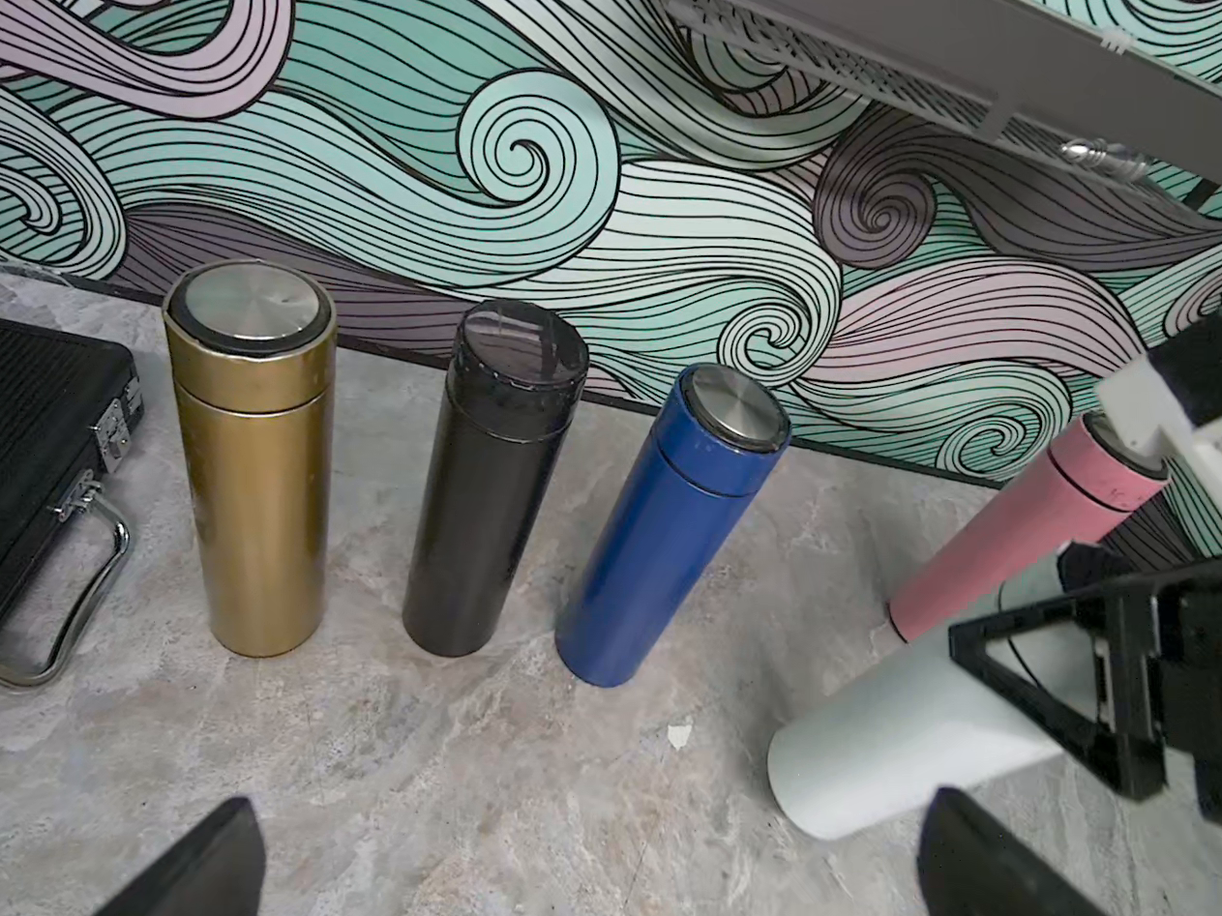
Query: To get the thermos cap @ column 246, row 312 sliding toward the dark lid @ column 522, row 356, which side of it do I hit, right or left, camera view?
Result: Left
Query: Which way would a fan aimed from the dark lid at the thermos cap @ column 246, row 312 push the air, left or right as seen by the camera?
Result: Left
